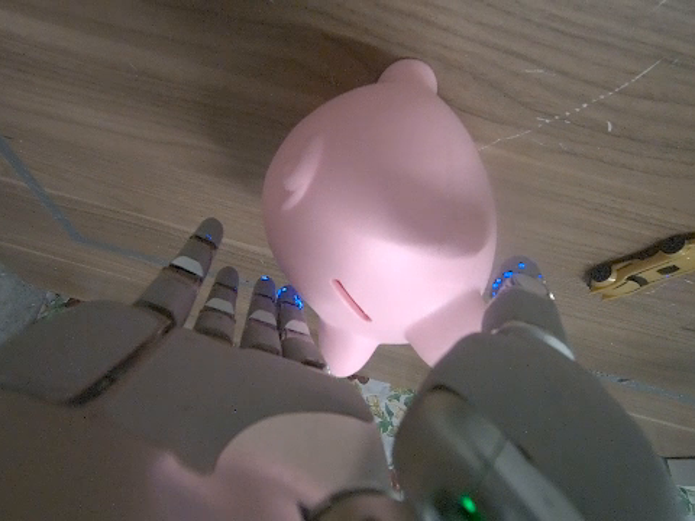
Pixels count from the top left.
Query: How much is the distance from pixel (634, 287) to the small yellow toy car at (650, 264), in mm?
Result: approximately 24 mm
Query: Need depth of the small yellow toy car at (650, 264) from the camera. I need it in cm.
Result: approximately 26.2 cm
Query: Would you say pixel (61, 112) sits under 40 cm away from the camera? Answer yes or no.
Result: yes
